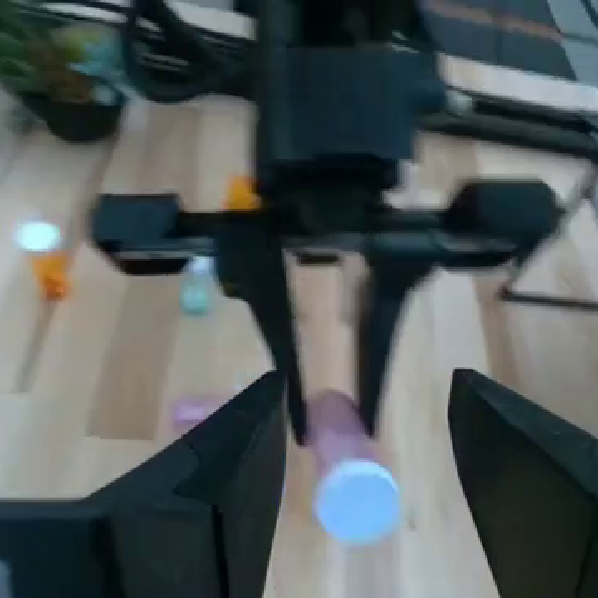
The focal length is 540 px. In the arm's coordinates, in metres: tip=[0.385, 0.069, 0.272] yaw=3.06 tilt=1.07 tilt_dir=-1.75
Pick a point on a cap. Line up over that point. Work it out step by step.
Cap: at (357, 500)
Where the gripper would land: (315, 511)
Gap right in the picture ≈ 0.013 m
Gap up in the picture ≈ 0.004 m
Picture right, in the arm's axes = (cos(yaw), sin(yaw)) = (cos(3.06), sin(3.06)) = (-0.997, 0.082)
Picture up, in the arm's axes = (-sin(yaw), cos(yaw)) = (-0.082, -0.997)
Move = gap right × picture right + gap up × picture up = 0.013 × (-0.997, 0.082) + 0.004 × (-0.082, -0.997) = (-0.013, -0.003) m
New position = tip + move = (0.385, 0.069) + (-0.013, -0.003) = (0.372, 0.066) m
Distance to move = √((-0.013)² + (-0.003)²) = 0.013 m
Lined up before moving (within 0.02 m)? 0.013 < 0.02, so yes
